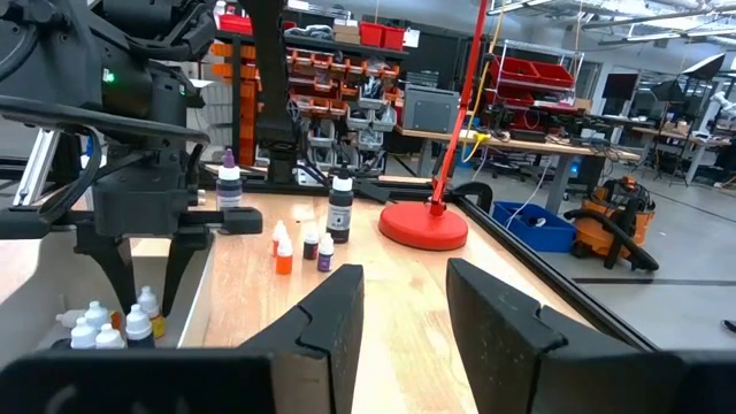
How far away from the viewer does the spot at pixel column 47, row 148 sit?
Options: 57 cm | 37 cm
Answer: 57 cm
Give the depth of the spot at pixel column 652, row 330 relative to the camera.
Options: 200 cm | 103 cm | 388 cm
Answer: 200 cm
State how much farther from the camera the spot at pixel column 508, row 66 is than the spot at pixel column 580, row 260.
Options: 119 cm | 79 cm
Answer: 119 cm
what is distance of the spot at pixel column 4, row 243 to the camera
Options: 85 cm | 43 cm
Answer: 43 cm
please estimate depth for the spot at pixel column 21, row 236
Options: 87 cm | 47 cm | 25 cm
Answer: 25 cm
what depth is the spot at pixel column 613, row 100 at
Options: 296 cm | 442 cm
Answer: 442 cm
